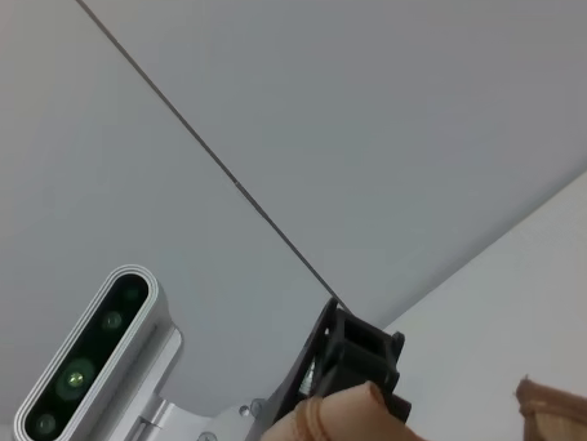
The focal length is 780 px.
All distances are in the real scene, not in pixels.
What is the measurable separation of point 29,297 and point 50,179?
0.418 ft

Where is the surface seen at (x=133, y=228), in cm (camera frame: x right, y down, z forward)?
(-16.3, 0.9, 79.3)

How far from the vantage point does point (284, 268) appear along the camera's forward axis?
828 mm

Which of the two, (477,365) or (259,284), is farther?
(259,284)

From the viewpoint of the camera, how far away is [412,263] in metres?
0.846

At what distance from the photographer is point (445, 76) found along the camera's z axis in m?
0.790

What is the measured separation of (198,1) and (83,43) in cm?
11.4

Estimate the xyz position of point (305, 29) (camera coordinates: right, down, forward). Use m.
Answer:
(0.011, -0.184, 0.756)

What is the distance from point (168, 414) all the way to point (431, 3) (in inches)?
21.50

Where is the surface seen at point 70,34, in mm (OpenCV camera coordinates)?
(-208, -174, 729)

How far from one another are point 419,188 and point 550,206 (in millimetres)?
130

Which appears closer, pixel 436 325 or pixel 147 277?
pixel 147 277

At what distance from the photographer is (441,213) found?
833 mm

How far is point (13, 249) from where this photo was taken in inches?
30.75

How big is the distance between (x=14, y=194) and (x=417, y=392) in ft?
1.409

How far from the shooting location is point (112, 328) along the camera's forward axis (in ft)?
1.140

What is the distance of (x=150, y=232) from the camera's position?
79.6 centimetres

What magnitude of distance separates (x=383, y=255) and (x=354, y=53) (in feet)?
0.710

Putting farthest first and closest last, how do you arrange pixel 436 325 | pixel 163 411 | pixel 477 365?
1. pixel 436 325
2. pixel 477 365
3. pixel 163 411

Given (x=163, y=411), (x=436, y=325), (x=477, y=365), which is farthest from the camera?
(x=436, y=325)

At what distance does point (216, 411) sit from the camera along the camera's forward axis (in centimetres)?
86.5

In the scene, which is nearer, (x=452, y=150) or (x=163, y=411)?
(x=163, y=411)

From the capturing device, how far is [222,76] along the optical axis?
2.490 feet
